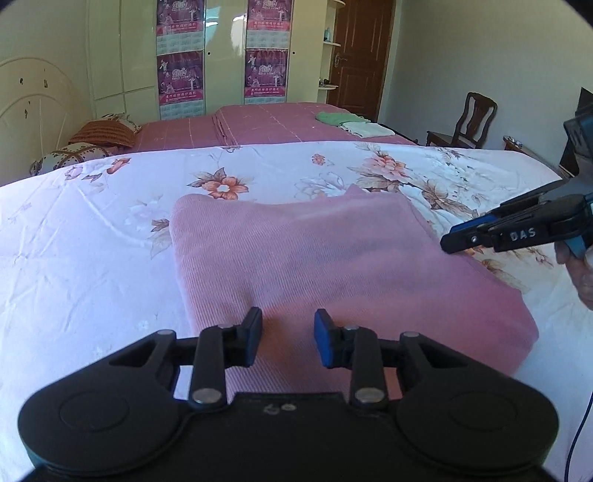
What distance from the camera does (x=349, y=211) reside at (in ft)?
0.76

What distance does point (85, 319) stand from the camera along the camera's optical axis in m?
0.17

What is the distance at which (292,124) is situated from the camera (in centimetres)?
137.0

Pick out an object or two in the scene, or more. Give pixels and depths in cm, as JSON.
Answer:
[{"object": "floral bedsheet", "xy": [93, 230], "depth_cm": 24.8}]

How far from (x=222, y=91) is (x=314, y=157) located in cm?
207.8

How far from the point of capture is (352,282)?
0.586ft

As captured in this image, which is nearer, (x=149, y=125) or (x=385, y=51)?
(x=149, y=125)

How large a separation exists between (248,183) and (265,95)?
2242 millimetres

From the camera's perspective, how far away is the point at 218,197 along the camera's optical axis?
1.019ft

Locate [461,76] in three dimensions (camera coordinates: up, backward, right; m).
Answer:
(1.788, -1.978, 1.744)

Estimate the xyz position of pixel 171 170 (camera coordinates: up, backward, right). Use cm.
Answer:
(11.6, -35.4, -16.7)

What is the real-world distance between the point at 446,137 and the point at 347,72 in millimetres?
1355

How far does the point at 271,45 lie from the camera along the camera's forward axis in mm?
1862

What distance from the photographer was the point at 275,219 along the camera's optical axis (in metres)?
0.20

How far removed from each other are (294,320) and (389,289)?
72 millimetres

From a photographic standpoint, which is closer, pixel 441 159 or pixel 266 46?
pixel 441 159

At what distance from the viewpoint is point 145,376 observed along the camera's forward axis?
6.3 cm

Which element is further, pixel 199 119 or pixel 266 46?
pixel 266 46
